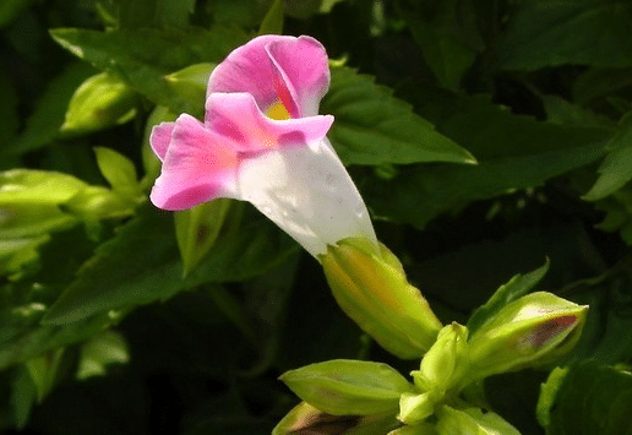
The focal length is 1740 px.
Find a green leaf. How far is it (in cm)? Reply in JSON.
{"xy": [162, 265], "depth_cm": 22.9}
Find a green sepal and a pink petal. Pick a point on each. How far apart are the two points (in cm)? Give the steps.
Green sepal: at (348, 386), depth ~ 19.3 cm
Pink petal: at (259, 125), depth ~ 18.9 cm
Gap in the image plane ~ 3.0 cm
Depth gap = 19.3 - 18.9 = 0.4 cm
Straight-line distance = sqrt(gap in the image plane**2 + depth gap**2) = sqrt(3.0**2 + 0.4**2) = 3.0 cm
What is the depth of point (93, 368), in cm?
28.9
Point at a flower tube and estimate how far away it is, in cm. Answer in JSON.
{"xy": [292, 180], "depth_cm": 19.7}
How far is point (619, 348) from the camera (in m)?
0.22
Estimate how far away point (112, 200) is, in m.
0.24
